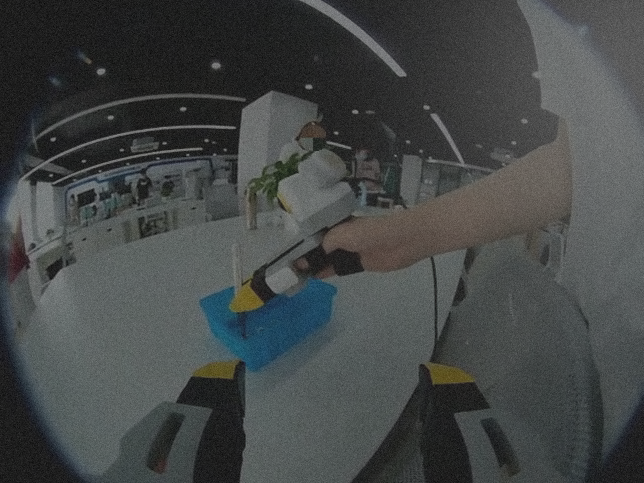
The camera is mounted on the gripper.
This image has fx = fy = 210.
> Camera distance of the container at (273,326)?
22.0 centimeters.
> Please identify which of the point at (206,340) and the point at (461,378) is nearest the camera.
The point at (461,378).
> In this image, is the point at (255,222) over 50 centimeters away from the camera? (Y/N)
Y.
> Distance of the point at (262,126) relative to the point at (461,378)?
326.2 centimeters.
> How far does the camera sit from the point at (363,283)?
44.9 centimeters.
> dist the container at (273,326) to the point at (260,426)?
11.2 centimeters.
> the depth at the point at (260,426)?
15.0 centimeters.
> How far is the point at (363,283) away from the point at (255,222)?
61.4 centimeters.
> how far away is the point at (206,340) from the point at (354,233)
25.0 centimeters.
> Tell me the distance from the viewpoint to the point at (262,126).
244.1 centimeters.
